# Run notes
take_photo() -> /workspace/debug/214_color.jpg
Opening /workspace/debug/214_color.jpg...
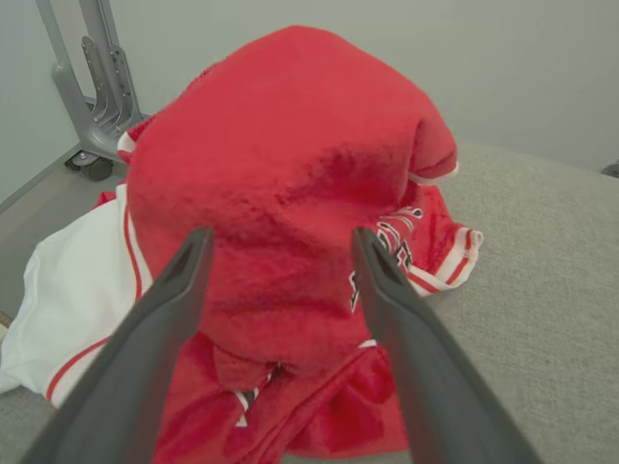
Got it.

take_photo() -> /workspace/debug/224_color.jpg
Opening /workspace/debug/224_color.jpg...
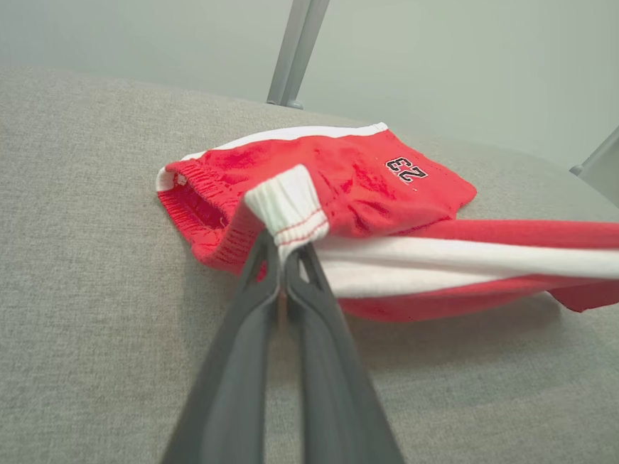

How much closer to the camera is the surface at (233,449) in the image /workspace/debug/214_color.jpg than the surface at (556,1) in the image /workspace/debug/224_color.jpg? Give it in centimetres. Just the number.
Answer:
60.1
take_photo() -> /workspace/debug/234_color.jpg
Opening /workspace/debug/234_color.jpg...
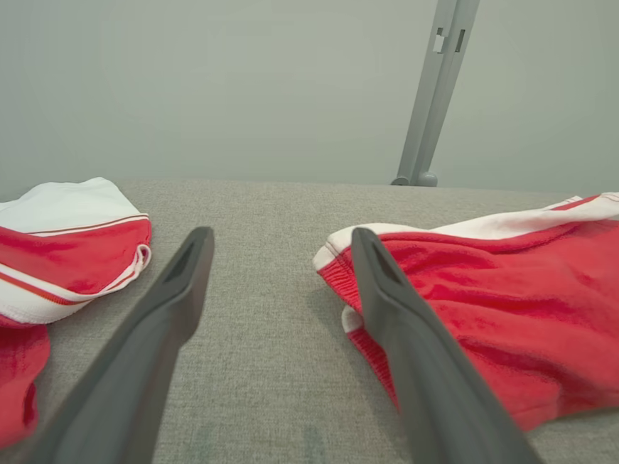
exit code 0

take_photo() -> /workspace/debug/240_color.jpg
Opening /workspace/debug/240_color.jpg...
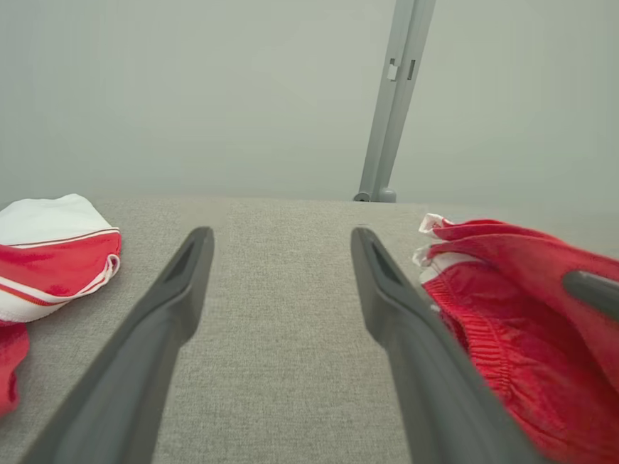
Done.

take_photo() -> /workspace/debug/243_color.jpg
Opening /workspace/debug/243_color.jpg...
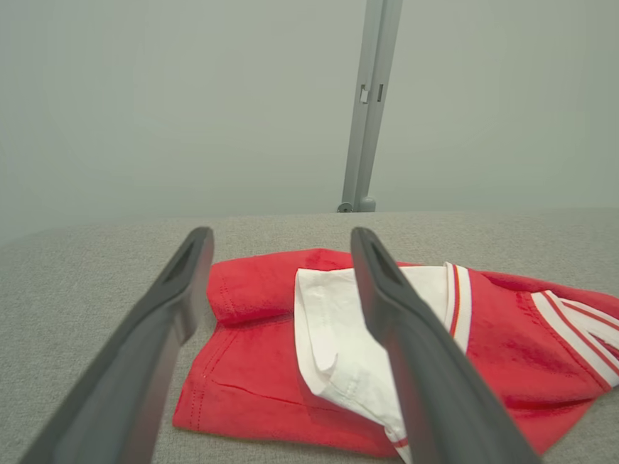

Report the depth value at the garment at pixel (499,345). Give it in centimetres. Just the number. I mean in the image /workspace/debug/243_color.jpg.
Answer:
26.1
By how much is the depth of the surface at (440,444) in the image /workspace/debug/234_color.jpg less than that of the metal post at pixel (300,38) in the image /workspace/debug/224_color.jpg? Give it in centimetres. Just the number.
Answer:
59.4
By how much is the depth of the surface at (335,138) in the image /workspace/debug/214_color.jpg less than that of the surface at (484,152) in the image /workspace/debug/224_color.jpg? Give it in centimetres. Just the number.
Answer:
42.2
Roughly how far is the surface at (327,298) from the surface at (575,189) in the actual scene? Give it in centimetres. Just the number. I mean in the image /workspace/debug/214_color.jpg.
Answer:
29.6
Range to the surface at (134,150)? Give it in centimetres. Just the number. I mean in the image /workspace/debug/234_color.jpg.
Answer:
62.4
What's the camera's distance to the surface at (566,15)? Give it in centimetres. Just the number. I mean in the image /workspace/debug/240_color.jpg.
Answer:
62.0
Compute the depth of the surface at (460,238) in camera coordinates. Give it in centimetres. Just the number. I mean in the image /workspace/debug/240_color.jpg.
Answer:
21.7
